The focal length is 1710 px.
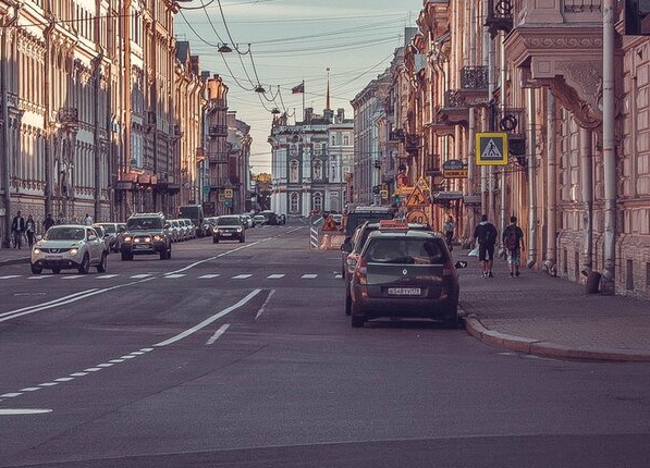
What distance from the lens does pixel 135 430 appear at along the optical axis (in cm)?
1399

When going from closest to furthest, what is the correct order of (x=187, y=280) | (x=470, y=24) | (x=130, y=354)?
(x=130, y=354), (x=187, y=280), (x=470, y=24)

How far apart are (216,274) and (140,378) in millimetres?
33479

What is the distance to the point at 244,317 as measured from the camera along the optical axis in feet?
105

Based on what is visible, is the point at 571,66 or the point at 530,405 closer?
the point at 530,405

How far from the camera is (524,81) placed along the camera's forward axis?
36.6 metres

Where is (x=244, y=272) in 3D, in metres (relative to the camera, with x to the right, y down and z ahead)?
(-2.58, 1.24, 54.62)

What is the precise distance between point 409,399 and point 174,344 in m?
8.68

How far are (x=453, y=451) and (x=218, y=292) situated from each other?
1146 inches

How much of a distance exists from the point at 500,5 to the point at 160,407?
96.4ft

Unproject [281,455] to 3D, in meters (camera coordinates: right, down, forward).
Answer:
(-0.32, 1.61, 12.49)

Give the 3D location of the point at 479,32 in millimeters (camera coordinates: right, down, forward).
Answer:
(6162, -8068, 68543)

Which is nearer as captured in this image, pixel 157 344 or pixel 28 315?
pixel 157 344

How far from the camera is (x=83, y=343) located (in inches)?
983

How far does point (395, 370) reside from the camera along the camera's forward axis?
67.0ft

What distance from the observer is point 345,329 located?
28949 millimetres

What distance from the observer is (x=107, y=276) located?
51.5m

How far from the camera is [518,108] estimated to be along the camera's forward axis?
2105 inches

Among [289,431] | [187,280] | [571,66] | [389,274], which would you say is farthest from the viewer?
[187,280]

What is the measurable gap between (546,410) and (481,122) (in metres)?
52.3

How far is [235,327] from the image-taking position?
29.0 metres

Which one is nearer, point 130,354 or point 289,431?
point 289,431

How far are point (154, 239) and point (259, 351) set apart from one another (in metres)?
45.9
